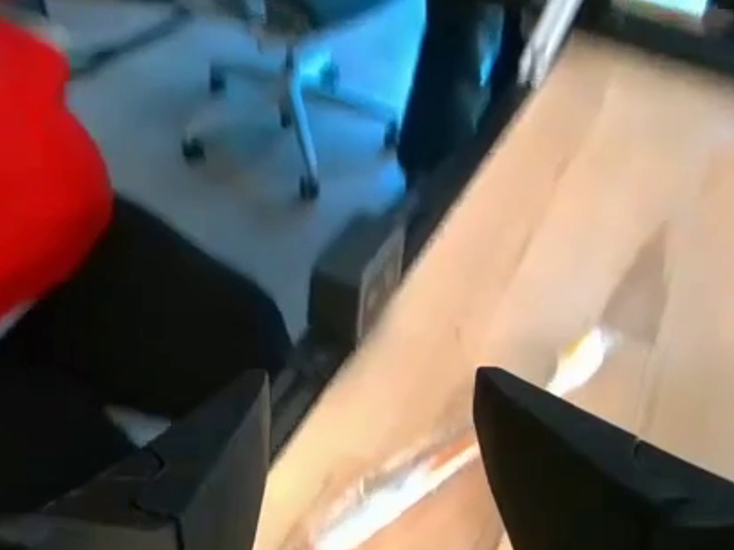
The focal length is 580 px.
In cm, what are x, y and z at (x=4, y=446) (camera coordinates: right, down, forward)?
(-28.7, 13.6, 43.7)

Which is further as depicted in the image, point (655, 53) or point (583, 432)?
point (655, 53)

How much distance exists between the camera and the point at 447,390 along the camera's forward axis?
27.8cm

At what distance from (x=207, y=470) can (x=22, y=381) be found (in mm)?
496

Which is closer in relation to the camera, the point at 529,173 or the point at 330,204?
the point at 529,173

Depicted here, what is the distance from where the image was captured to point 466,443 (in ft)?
0.855

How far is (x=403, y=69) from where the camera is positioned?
2.116 meters

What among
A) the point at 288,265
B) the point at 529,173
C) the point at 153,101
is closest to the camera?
the point at 529,173

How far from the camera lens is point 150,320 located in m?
0.544

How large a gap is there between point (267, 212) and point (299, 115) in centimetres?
35.3

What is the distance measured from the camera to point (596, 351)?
1.003ft

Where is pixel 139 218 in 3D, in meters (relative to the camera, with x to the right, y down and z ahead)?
(-0.249, -0.062, 0.622)

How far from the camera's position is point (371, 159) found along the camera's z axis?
1799 millimetres

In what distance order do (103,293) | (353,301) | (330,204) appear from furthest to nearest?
(330,204) > (103,293) > (353,301)

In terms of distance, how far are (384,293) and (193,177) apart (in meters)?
1.477

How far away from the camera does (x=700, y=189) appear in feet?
1.390

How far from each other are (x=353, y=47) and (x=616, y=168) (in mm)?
1935

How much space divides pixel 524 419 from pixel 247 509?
42 mm

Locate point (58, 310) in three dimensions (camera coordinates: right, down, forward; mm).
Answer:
(-294, 33, 533)

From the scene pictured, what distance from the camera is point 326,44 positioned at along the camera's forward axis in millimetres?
2170

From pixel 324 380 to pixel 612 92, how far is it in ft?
1.252

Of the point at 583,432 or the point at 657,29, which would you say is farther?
the point at 657,29

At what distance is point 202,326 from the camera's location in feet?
1.798
